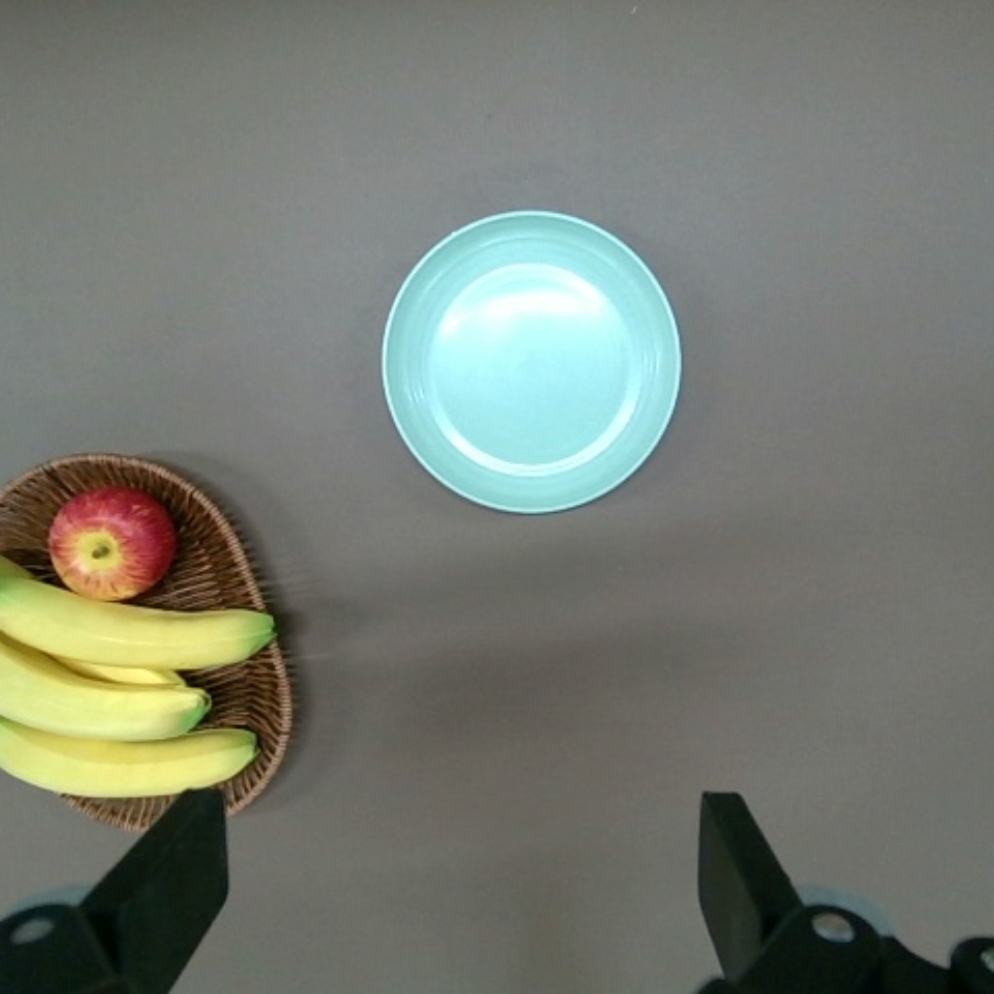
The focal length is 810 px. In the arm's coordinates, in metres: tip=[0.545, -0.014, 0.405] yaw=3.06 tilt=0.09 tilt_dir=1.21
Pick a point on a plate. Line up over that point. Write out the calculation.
Plate: pixel (531, 353)
Spot straight below the gripper: (515, 496)
Error right in the picture: about 0.013 m
Error up in the picture: about 0.096 m
Picture right, in the arm's axes = (cos(yaw), sin(yaw)) = (cos(3.06), sin(3.06)) = (-0.997, 0.082)
Picture up, in the arm's axes = (-sin(yaw), cos(yaw)) = (-0.082, -0.997)
Move = error right * picture right + error up * picture up = 0.013 * (-0.997, 0.082) + 0.096 * (-0.082, -0.997) = (-0.021, -0.095) m
New position = tip + move = (0.545, -0.014) + (-0.021, -0.095) = (0.524, -0.109) m
Length of the move = sqrt((-0.021)^2 + (-0.095)^2) = 0.097 m
Lined up before the move (within 0.02 m)? 0.097 >= 0.02, so no
